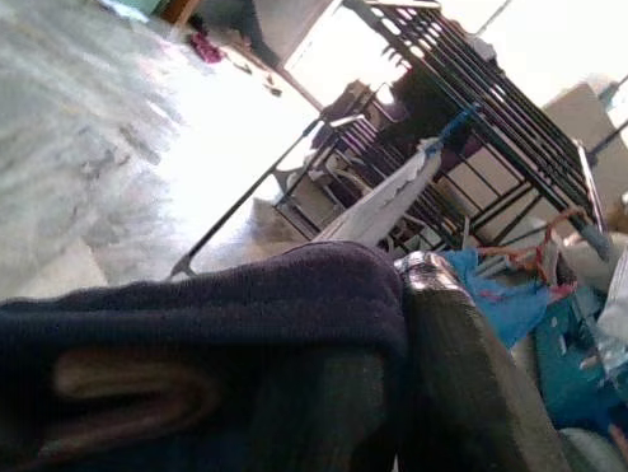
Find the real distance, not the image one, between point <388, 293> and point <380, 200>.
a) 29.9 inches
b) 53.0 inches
a
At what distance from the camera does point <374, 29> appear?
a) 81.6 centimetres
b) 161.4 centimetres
a
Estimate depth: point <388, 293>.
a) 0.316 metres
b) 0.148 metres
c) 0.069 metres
c
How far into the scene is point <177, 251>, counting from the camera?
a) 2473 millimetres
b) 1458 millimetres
b
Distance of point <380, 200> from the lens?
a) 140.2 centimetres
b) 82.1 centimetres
b
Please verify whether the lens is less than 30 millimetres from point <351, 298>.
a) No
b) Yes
a
